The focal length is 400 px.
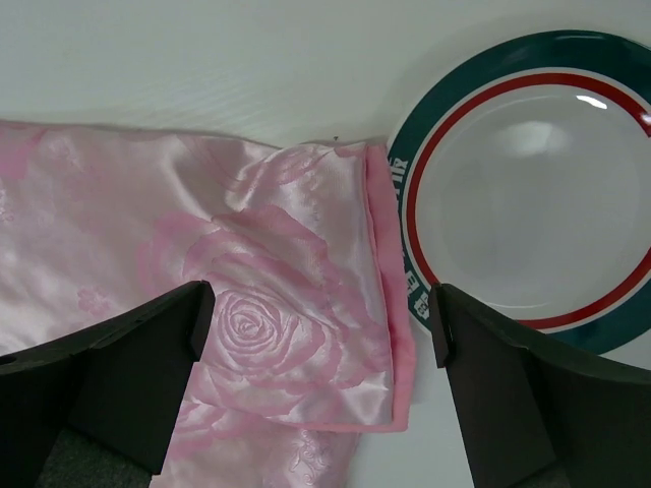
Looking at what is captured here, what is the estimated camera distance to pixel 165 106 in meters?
0.244

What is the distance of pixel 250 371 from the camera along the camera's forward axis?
278mm

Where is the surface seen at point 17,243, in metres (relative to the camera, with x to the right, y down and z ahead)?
(-0.216, 0.002, 0.269)

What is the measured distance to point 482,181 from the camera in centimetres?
24.6

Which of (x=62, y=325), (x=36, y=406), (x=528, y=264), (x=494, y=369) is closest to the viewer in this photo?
(x=36, y=406)

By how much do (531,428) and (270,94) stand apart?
219mm

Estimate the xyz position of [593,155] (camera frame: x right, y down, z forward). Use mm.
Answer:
(157, -52, 239)

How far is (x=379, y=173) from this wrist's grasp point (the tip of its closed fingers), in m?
0.099

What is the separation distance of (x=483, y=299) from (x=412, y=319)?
48 millimetres

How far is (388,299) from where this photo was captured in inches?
9.25

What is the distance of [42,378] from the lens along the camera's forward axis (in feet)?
0.224

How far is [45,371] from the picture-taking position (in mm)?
70

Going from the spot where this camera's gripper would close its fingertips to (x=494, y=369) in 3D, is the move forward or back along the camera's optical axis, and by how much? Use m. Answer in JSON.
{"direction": "back", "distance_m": 0.054}

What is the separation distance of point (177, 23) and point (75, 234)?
5.96 inches

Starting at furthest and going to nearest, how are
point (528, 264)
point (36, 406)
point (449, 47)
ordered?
point (528, 264)
point (449, 47)
point (36, 406)

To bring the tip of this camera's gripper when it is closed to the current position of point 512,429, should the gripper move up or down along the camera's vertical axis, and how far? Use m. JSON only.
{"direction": "down", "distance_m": 0.022}

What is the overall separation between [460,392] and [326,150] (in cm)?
16.2

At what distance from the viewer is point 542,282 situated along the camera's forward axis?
10.17 inches

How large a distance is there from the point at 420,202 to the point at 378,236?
0.043 metres

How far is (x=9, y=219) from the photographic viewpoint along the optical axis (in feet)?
0.872

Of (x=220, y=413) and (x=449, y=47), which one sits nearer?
(x=449, y=47)

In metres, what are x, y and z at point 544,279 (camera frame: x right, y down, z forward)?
(0.137, 0.025, 0.258)

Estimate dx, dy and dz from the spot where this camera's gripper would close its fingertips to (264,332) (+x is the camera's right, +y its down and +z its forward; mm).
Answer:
(-41, 43, 121)

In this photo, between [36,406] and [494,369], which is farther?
[494,369]

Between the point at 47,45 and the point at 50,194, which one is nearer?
the point at 47,45

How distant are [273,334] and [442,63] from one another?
202mm

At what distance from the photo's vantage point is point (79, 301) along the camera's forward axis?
10.84 inches
